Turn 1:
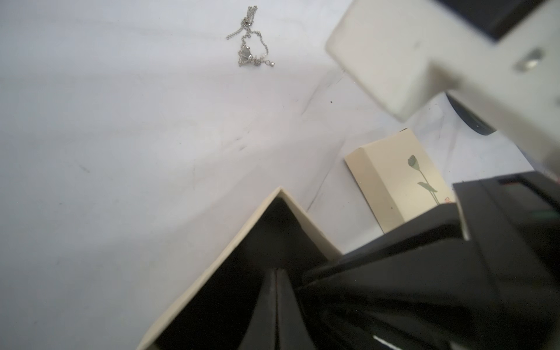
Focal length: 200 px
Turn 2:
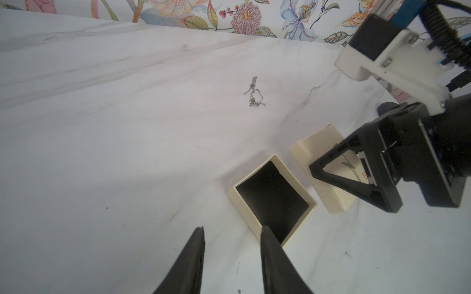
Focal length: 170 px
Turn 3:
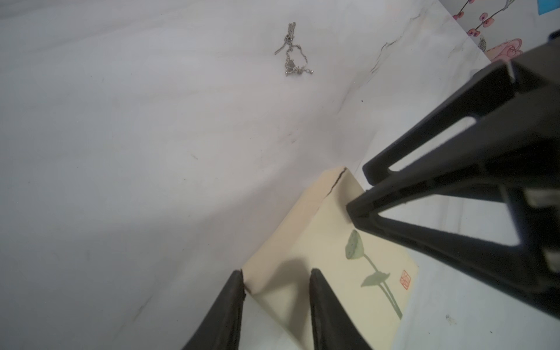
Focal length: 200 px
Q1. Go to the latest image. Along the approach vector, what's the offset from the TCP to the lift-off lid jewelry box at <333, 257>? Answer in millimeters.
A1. 14mm.

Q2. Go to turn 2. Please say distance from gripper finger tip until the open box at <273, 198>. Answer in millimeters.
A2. 140mm.

